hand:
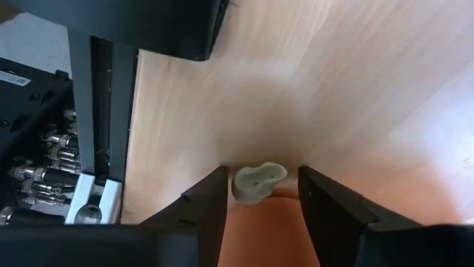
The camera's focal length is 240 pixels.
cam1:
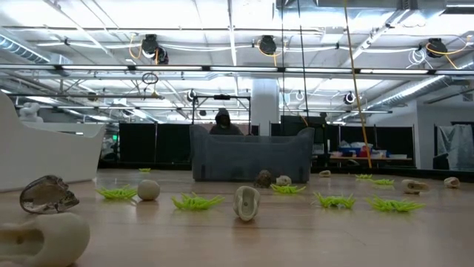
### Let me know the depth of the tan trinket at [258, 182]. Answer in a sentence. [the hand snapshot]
Its depth is about 0.104 metres.

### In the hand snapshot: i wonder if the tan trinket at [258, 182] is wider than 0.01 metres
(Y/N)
Y

